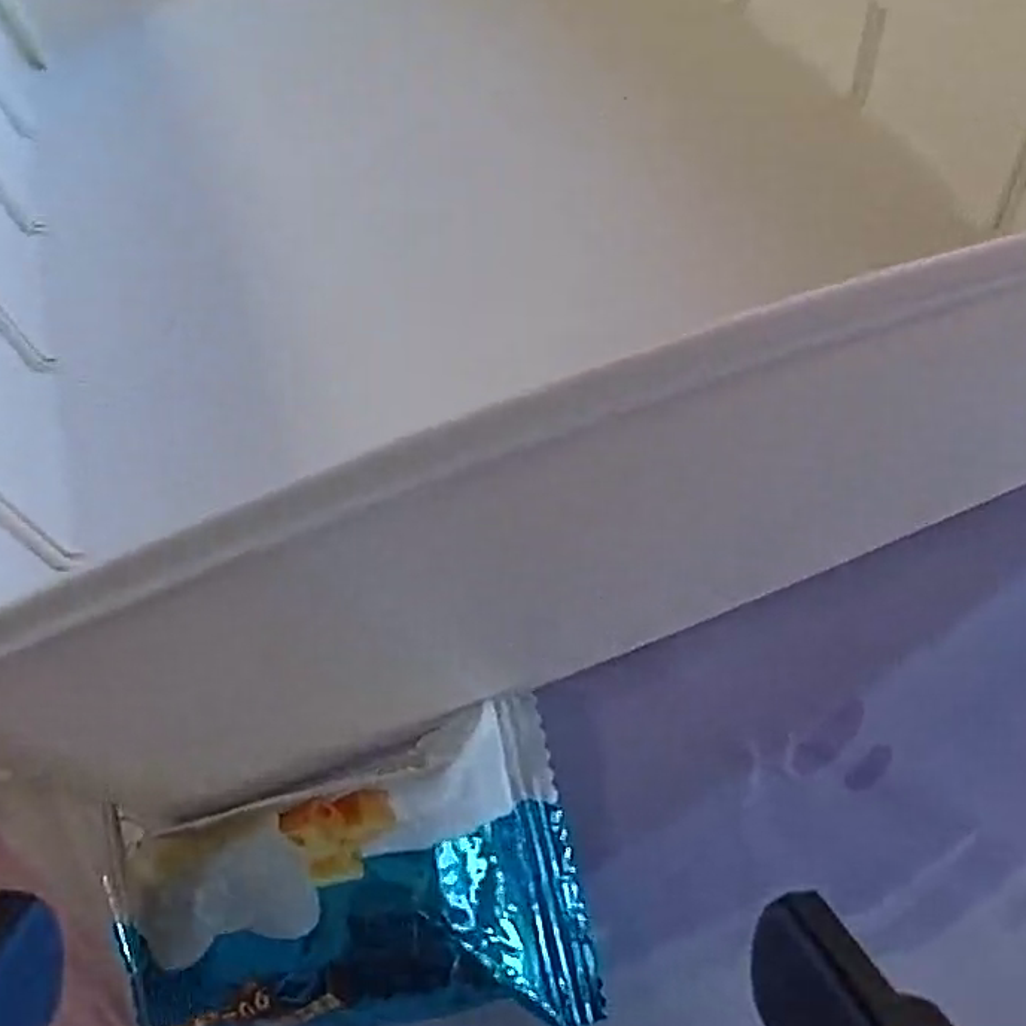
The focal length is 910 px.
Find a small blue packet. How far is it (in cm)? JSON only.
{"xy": [407, 885], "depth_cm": 12.5}
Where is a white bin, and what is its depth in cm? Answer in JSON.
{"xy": [399, 227], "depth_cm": 20.4}
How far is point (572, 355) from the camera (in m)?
0.18
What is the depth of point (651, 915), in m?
0.14
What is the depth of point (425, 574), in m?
0.09
